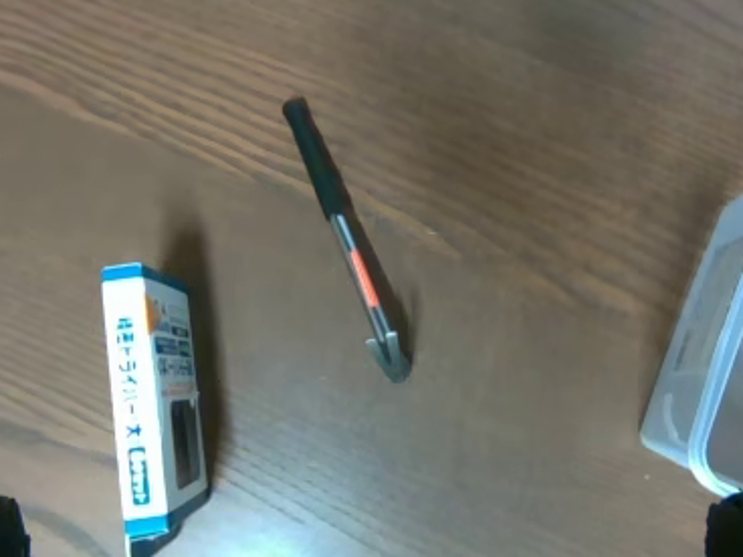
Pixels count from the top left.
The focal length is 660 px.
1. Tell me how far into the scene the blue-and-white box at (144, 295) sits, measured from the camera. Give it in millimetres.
326 millimetres.
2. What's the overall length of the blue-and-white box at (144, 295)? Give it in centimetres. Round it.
13 centimetres.
